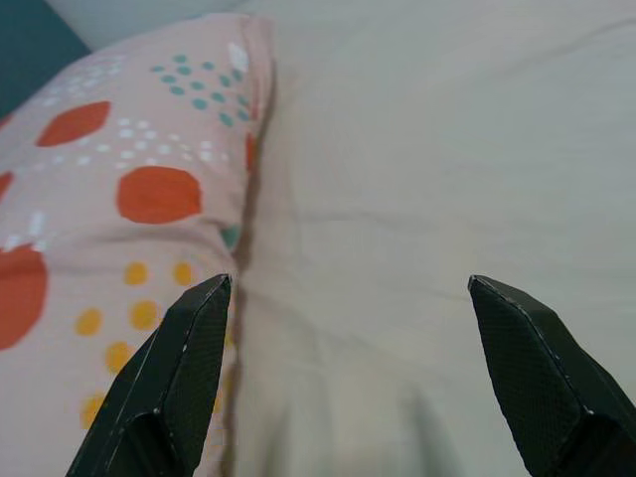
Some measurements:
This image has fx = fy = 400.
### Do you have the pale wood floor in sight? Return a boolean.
False

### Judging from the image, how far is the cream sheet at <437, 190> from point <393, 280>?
9.2cm.

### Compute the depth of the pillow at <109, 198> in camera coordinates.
25.8cm.

